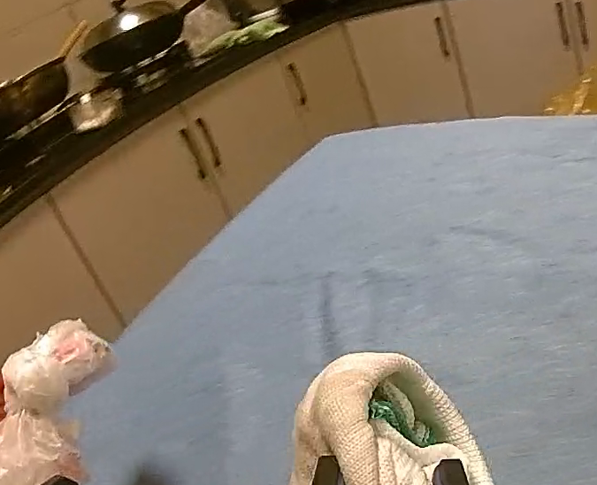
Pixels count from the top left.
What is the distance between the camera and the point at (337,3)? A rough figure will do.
about 167 centimetres

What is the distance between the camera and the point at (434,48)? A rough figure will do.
about 157 centimetres

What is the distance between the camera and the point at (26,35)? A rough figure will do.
about 138 centimetres

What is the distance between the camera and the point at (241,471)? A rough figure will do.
about 24 centimetres

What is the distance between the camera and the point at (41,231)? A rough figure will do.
about 93 centimetres

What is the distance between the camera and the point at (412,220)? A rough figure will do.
about 38 centimetres

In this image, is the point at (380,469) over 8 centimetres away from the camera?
yep

